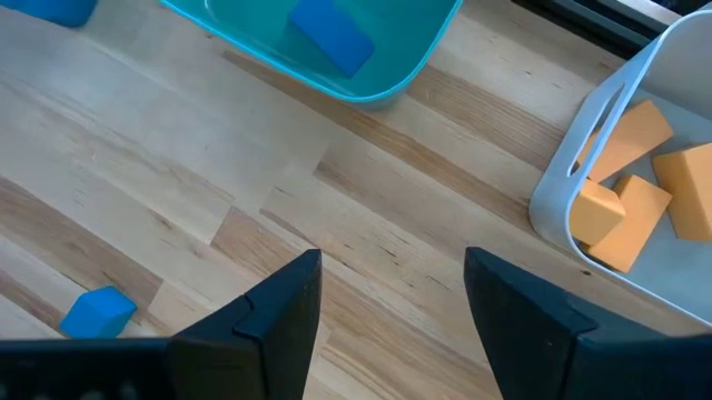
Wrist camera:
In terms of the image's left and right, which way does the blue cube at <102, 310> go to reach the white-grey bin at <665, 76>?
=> right
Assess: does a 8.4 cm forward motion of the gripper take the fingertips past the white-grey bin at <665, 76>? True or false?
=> False.
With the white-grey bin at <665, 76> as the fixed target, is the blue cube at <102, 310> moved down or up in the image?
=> up
